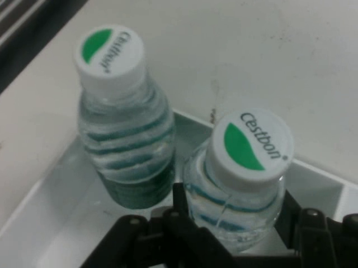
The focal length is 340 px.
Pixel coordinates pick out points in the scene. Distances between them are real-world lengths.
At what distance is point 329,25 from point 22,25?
453 millimetres

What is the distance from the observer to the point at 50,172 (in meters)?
0.230

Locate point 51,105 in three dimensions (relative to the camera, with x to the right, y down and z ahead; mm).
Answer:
(-128, -29, 343)

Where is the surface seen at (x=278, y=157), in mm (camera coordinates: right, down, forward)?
(36, 8, 121)

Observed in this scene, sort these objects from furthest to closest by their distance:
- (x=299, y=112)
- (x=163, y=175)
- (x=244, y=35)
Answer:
(x=244, y=35) > (x=299, y=112) > (x=163, y=175)

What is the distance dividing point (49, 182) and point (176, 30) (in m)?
0.227

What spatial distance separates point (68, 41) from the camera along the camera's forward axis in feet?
1.243

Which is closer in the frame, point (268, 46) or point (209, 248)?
point (209, 248)

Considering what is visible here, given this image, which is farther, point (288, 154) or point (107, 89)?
point (107, 89)

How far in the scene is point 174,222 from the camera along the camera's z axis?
12.5 centimetres

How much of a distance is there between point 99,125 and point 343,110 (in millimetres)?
256

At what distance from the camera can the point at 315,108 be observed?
335 mm

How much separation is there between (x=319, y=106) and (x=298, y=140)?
45 millimetres

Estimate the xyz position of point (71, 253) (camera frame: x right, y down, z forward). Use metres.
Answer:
(-0.088, 0.098, 0.279)

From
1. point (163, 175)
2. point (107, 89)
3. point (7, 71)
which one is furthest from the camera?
point (7, 71)

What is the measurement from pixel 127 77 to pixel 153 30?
0.255 meters

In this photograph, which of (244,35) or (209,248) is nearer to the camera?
(209,248)

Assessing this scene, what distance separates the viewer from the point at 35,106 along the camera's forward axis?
34.3 cm

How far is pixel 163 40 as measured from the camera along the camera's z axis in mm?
377

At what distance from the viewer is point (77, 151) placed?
251 millimetres

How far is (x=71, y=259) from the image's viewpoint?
27.7cm

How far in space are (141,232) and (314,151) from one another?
23.5 cm

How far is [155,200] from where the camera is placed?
0.255 meters
